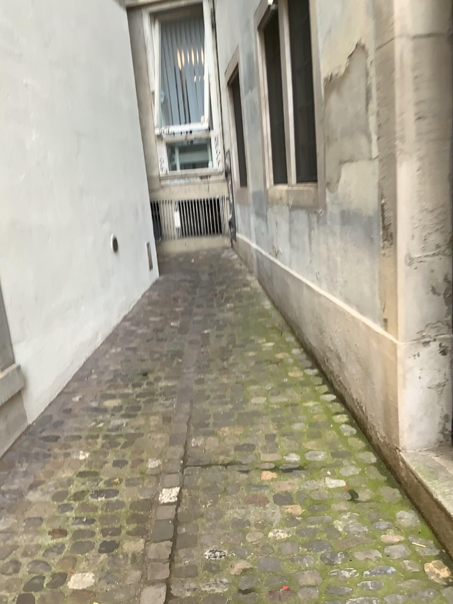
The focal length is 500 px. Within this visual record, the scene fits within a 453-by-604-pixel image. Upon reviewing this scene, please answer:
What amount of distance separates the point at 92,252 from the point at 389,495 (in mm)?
2807

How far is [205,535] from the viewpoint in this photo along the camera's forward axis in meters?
1.94

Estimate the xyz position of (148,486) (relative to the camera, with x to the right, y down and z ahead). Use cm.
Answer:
(-34, 85, 224)

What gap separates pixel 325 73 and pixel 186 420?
6.44ft

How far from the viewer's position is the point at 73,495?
7.23 feet

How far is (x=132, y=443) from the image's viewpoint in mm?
2568

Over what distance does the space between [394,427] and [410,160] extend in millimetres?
1100

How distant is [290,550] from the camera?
184 cm

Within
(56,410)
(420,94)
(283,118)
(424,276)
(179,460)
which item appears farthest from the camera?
(283,118)

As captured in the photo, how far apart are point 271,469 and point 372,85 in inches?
66.4

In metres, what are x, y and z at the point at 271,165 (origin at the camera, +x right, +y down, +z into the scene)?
(0.39, -1.12, 4.31)

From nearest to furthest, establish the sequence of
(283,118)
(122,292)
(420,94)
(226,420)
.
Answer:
(420,94)
(226,420)
(283,118)
(122,292)

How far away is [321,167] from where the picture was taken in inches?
112

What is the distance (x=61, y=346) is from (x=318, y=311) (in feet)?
5.54

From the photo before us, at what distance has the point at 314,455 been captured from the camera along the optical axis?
235 centimetres

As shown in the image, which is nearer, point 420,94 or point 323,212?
point 420,94

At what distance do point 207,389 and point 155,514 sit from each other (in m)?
1.08

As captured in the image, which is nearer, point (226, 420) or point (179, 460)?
point (179, 460)

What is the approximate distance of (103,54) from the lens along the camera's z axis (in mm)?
4660

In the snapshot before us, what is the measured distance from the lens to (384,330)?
85.6 inches

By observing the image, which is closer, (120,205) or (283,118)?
(283,118)

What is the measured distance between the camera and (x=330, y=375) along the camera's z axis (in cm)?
305

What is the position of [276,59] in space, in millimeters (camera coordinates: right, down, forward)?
(392, -1833, 3889)
